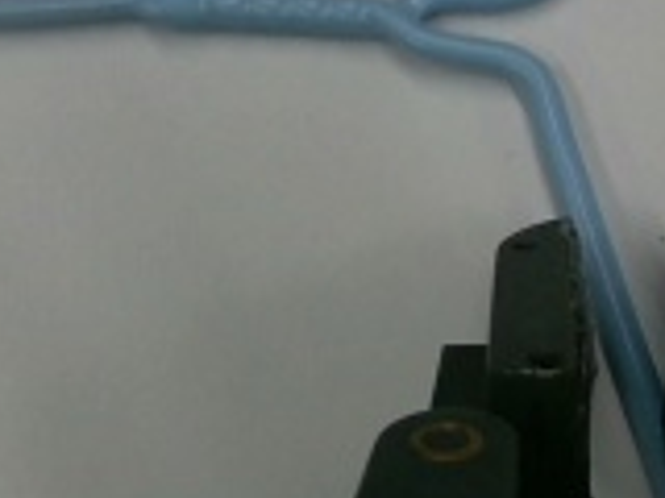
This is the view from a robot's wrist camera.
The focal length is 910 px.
Prompt: Tell me if point <247, 213> is beyond 7 cm from the camera. Reply YES or NO.
Response: YES

Prompt: Tell me if point <367, 280> is beyond 28 cm from the camera. Reply YES or NO.
Response: NO

Prompt: Tell me if point <563, 429> is beyond 10 cm from the camera. Reply YES or NO.
Response: NO

Prompt: Tell me if point <567, 412> is beyond 10 cm from the camera. Reply YES or NO.
Response: NO

